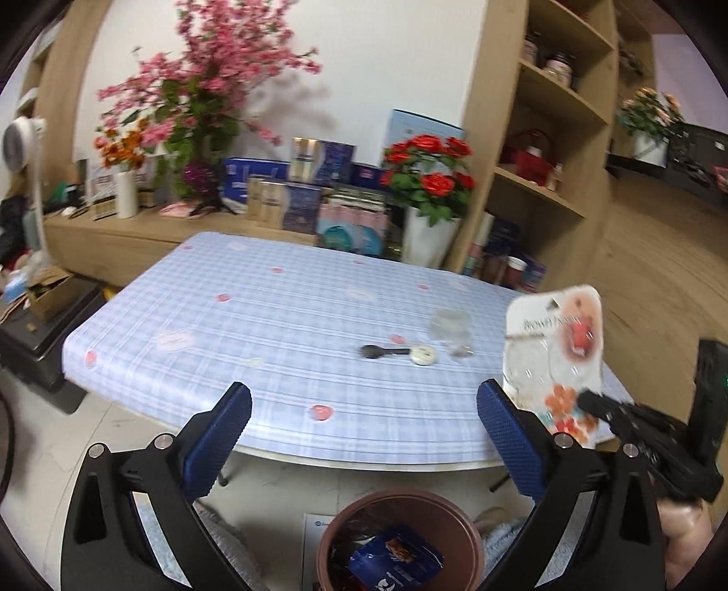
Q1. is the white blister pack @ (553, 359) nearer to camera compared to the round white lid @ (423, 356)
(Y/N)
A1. Y

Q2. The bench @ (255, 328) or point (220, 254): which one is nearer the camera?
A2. the bench @ (255, 328)

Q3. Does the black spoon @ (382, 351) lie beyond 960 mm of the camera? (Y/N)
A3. N

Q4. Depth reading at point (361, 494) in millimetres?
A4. 650 mm

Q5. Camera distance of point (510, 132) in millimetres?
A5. 858 mm

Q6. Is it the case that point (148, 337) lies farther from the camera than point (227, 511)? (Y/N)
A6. N

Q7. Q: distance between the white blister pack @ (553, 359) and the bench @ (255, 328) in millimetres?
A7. 411 mm

